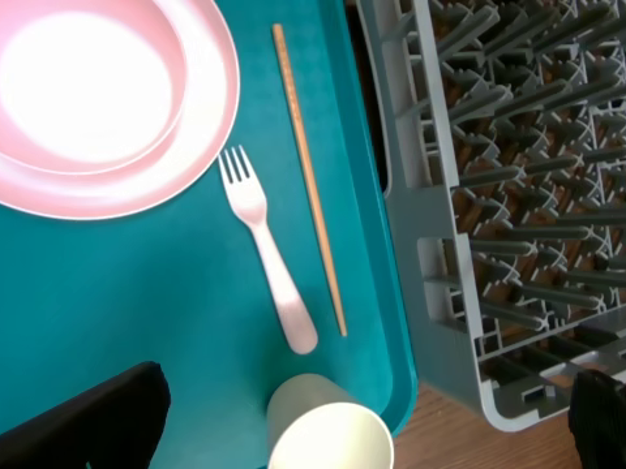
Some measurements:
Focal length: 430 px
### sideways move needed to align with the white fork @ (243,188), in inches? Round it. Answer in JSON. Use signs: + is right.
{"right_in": -4}

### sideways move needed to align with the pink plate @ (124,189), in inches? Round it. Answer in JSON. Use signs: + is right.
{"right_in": -6}

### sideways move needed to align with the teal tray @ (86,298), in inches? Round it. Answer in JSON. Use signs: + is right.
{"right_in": -7}

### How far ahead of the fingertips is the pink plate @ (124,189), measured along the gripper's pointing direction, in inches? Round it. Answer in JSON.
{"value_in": 7}

